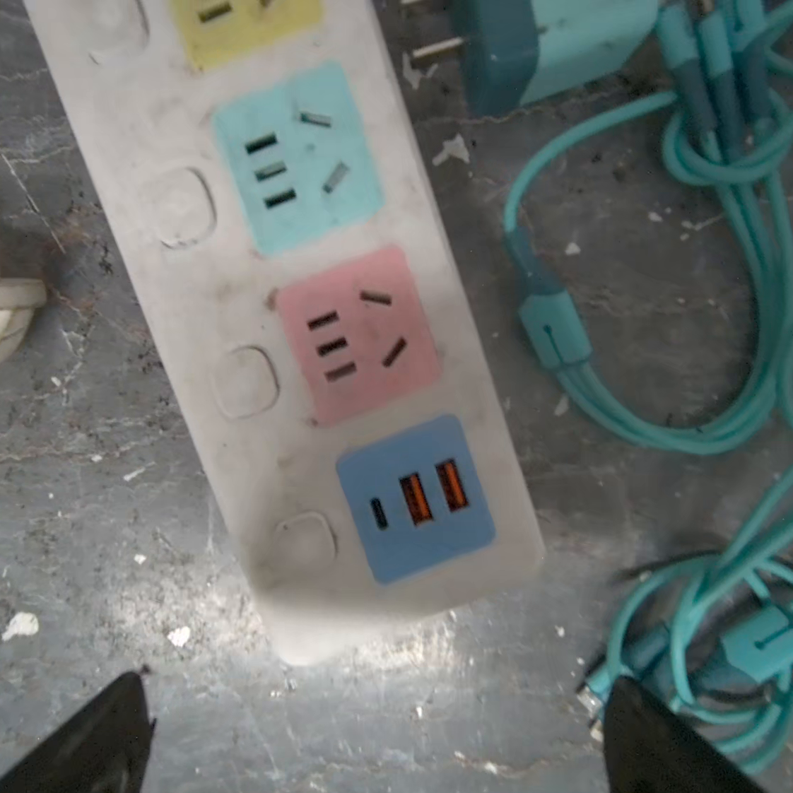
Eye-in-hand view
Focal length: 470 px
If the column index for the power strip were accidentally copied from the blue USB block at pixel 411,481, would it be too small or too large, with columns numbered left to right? too large
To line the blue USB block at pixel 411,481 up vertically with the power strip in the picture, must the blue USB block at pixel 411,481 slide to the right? no
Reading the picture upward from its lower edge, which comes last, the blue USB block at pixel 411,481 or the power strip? the power strip
